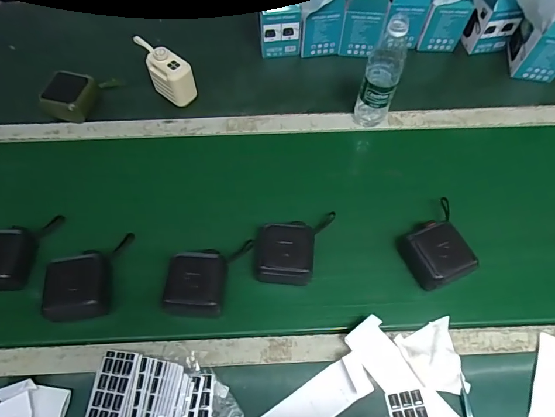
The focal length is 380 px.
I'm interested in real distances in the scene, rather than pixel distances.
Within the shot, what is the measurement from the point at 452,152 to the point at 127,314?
76.0 cm

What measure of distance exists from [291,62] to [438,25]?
323 mm

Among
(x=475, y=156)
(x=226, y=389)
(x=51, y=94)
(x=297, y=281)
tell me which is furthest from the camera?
(x=475, y=156)

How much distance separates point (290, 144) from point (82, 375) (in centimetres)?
59.2

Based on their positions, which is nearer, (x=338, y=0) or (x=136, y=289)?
(x=136, y=289)

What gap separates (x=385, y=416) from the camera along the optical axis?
0.542 m

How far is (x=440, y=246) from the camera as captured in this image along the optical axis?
608 mm

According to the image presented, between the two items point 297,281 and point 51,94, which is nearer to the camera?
point 297,281

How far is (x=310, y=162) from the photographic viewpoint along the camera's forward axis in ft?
2.921

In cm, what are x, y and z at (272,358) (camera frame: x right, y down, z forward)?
(-0.8, 22.7, 58.0)

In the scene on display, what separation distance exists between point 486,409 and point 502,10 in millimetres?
755

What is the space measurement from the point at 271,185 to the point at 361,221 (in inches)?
9.02

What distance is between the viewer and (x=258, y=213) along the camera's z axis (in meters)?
0.865

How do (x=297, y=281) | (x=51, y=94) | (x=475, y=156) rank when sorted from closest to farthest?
1. (x=297, y=281)
2. (x=51, y=94)
3. (x=475, y=156)

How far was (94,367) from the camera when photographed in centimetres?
58.0

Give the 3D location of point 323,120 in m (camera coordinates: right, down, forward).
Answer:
(0.096, -0.181, 0.794)

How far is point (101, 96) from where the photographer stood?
0.793 meters

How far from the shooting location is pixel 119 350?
0.578 metres

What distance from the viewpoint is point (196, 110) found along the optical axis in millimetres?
801

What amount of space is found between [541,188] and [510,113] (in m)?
0.204

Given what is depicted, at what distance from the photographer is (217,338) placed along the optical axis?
59.1cm

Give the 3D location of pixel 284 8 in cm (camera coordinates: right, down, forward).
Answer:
(1.4, -39.4, 75.8)

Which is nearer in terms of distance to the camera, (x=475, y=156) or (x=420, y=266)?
(x=420, y=266)
